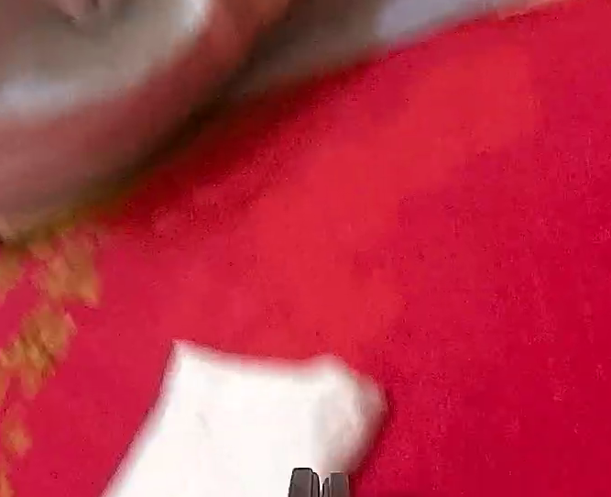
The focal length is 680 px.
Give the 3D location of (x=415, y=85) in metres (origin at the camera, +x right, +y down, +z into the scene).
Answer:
(0.052, -0.079, 0.322)

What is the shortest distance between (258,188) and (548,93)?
15.2 centimetres

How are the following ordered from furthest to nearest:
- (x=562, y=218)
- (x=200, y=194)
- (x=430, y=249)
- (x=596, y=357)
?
(x=200, y=194) > (x=430, y=249) > (x=562, y=218) > (x=596, y=357)

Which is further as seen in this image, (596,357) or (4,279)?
(4,279)

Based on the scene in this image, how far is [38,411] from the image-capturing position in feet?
1.09

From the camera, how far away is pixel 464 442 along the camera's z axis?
6.65 inches

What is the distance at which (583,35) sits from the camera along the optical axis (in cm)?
26.6

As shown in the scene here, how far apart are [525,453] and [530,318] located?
42mm

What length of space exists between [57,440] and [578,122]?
0.26 meters

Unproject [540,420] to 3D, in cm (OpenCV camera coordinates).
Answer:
(5.9, 4.2, 16.0)

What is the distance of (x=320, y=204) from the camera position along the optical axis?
297mm

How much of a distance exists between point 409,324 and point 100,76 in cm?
24.0

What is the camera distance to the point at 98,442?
278 mm

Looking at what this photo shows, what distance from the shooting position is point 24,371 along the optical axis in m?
0.38

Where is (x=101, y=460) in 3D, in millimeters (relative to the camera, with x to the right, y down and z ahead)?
(-86, 86, 266)

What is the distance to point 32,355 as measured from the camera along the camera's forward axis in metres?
0.38

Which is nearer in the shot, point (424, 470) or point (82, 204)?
point (424, 470)

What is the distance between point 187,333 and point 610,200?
18.0 centimetres

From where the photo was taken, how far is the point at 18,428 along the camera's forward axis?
1.098 ft

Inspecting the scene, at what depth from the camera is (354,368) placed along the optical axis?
21.3 cm

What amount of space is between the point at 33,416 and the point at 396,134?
231 mm

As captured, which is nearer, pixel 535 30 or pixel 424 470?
pixel 424 470

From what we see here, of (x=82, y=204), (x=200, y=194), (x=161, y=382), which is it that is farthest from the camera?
(x=82, y=204)
